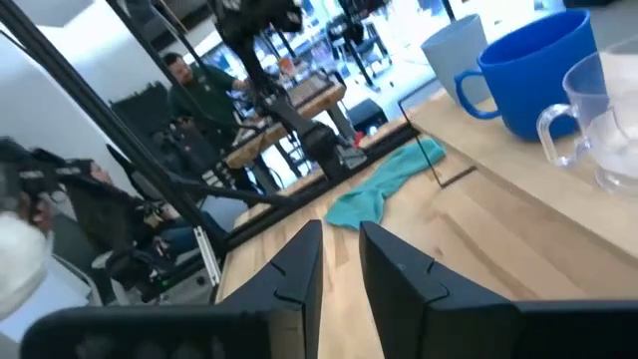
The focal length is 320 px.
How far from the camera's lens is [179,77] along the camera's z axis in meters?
2.479

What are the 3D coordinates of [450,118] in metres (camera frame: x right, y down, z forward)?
(0.185, -0.084, 0.450)

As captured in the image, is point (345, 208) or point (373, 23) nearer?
point (345, 208)

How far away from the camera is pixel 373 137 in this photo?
91.5cm

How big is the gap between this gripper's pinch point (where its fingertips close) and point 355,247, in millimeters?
497

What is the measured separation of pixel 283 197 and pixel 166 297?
0.425m

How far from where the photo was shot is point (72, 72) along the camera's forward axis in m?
0.664

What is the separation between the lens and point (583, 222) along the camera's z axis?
22.3 centimetres

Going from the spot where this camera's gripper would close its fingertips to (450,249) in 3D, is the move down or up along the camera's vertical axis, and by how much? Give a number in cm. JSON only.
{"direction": "down", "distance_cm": 8.4}

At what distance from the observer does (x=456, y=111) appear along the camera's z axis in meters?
0.456

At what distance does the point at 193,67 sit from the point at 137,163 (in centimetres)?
202.8

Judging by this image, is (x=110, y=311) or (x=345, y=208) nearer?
(x=110, y=311)

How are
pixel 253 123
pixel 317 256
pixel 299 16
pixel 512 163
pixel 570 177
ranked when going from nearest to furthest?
pixel 317 256 < pixel 570 177 < pixel 512 163 < pixel 299 16 < pixel 253 123

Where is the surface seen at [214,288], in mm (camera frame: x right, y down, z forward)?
(-237, 255, 750)

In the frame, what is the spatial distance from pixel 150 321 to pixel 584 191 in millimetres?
301

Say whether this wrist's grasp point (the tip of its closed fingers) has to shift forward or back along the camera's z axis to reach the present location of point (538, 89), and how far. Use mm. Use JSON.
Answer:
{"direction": "forward", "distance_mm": 166}

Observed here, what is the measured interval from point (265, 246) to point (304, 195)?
0.160 metres

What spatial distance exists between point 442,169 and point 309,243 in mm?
603

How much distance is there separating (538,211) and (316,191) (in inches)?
19.69

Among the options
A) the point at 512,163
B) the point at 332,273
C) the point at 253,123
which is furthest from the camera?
the point at 253,123

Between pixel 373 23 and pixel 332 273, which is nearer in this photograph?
pixel 332 273

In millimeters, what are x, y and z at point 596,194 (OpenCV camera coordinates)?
(203, 12, 234)

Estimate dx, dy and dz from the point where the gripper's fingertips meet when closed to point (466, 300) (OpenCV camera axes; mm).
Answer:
(17, 4, -49)

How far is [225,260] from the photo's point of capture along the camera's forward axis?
83.4 centimetres

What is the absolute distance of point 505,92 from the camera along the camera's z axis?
0.953 ft

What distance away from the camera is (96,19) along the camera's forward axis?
10.904 feet

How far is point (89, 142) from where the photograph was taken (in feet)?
10.808
